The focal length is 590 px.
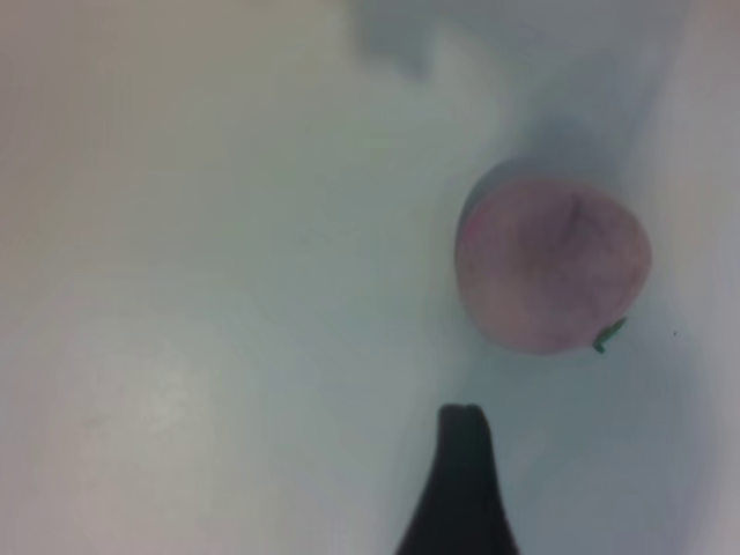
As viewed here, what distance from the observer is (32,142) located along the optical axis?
25.8 cm

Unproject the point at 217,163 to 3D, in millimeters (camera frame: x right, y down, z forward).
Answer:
(-71, -46, 270)

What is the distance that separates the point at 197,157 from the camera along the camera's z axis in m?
0.268

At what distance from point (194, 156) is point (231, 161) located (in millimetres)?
16

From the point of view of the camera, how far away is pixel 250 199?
0.274 meters

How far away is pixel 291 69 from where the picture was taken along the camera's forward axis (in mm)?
270

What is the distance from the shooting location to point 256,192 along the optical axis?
0.898 ft

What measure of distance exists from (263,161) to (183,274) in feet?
0.208

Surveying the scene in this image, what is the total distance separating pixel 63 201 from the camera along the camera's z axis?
0.262 metres

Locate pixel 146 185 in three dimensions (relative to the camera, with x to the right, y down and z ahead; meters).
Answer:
(-0.102, -0.035, 0.266)

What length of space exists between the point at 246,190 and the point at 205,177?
0.019 metres

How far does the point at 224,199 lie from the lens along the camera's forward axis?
10.70 inches

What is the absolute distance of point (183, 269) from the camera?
272 mm

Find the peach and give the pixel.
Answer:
[553,263]
